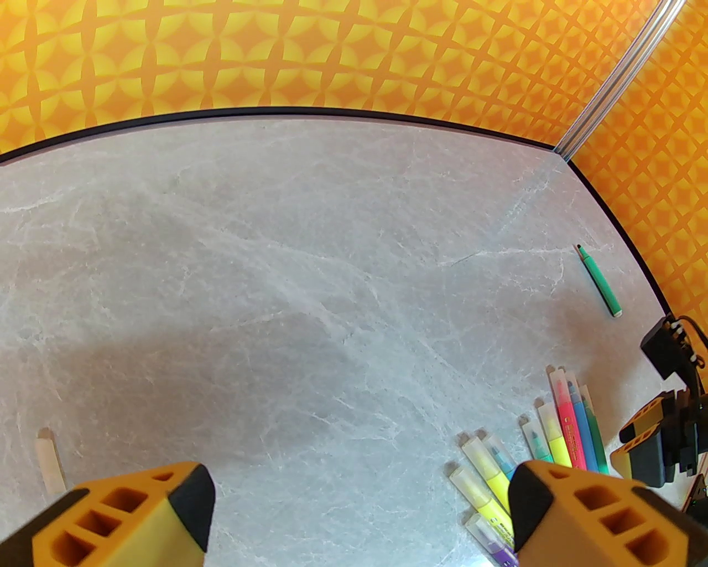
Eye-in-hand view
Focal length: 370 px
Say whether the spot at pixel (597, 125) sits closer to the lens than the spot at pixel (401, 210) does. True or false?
false
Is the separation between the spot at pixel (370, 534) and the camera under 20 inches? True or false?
true
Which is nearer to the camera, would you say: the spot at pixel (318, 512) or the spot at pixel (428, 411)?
the spot at pixel (318, 512)
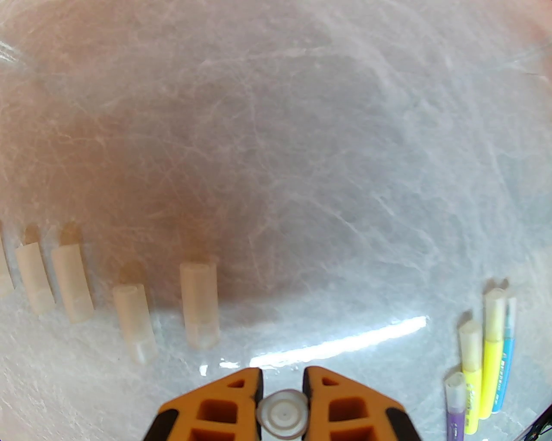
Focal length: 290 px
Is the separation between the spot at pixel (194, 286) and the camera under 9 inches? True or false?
true
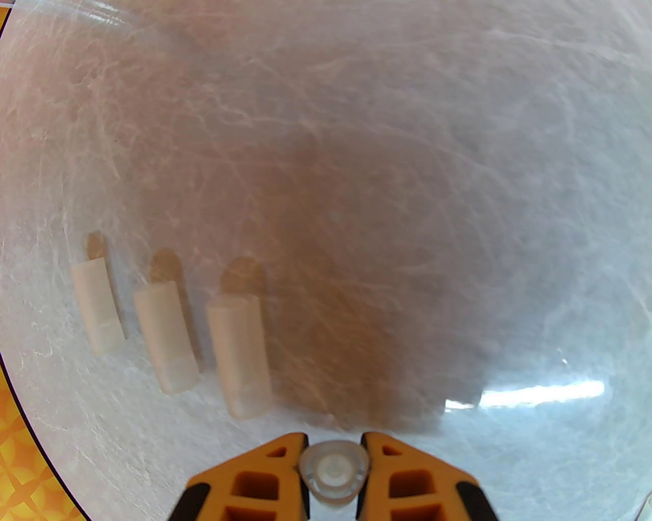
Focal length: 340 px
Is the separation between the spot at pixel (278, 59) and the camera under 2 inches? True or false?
false
